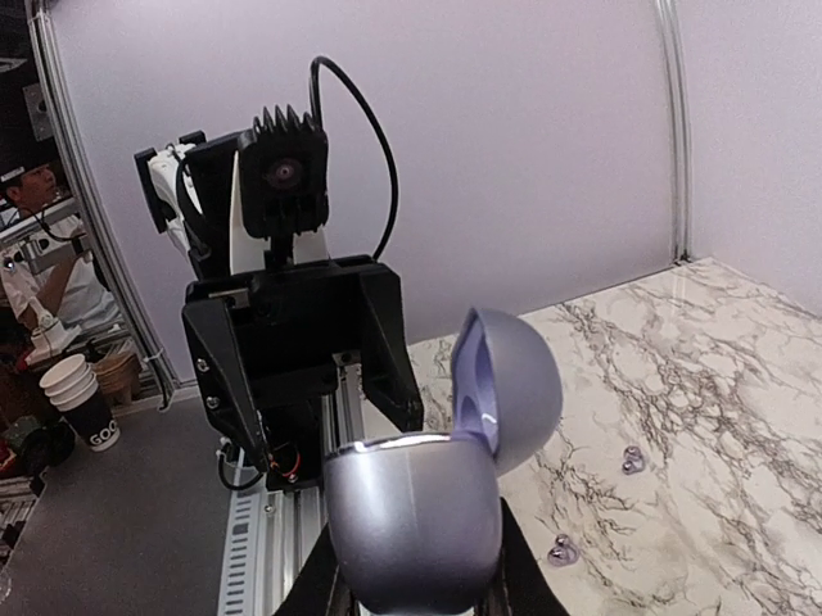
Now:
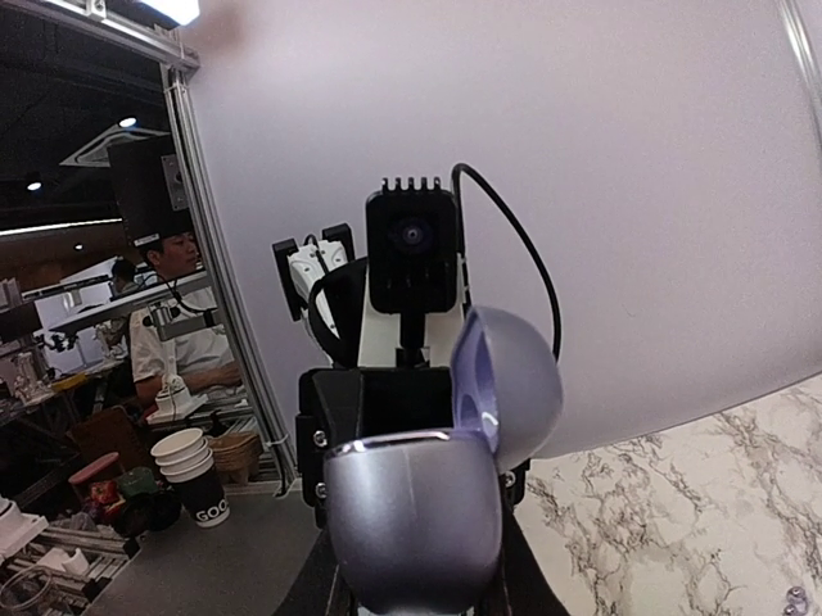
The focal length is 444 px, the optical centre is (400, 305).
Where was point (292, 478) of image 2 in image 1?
[171, 390]
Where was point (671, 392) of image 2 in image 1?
[515, 285]
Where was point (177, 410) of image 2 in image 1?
[53, 345]
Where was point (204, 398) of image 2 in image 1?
[78, 329]
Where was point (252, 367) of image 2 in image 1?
[123, 287]
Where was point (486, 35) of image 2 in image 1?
out of view
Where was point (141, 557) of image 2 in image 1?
[48, 493]
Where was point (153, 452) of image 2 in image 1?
[41, 385]
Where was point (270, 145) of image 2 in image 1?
[131, 69]
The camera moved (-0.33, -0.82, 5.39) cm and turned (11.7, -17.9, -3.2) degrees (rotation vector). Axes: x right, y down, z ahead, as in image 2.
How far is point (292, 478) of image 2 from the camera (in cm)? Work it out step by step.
In image 1: (171, 390)
Lens distortion: too large to triangulate
Depth by eye ≈ 69.8 cm
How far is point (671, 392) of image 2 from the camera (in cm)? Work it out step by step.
In image 1: (515, 285)
Lens distortion: too large to triangulate
Depth by eye ≈ 60.8 cm
